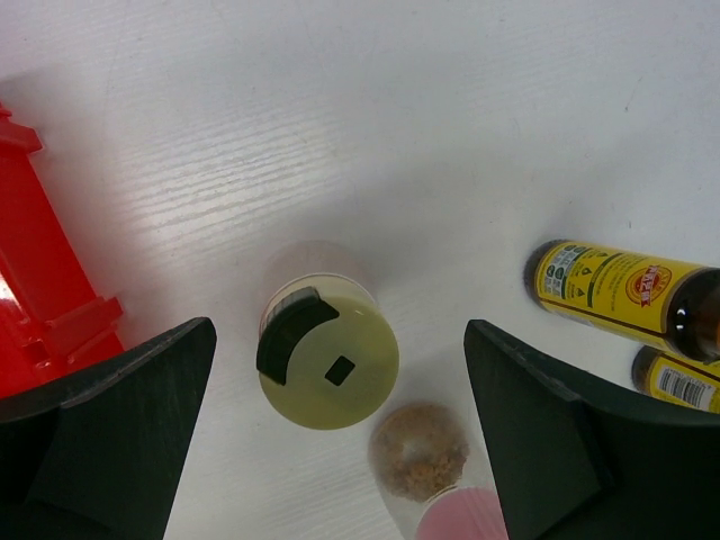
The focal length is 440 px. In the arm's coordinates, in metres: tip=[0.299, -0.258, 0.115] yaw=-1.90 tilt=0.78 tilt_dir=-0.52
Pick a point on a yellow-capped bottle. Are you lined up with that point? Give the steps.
Yellow-capped bottle: pixel (329, 366)
Where the gripper would land if lowered vertically: (339, 326)
Error right in the image ≈ -0.005 m
Error up in the image ≈ -0.009 m
Image right, in the arm's axes = (cos(yaw), sin(yaw)) = (cos(-1.90), sin(-1.90)) = (-0.323, -0.946)
Image up, in the arm's axes = (-sin(yaw), cos(yaw)) = (0.946, -0.323)
Move = error right · image right + error up · image up = -0.005 · (-0.323, -0.946) + (-0.009) · (0.946, -0.323) = (-0.007, 0.008) m
Target = tip + move = (0.299, -0.258) + (-0.007, 0.008) = (0.292, -0.250) m
Length of the move = √((-0.007)² + 0.008²) = 0.011 m
Lined up (within 0.02 m)? 0.011 < 0.02, so yes
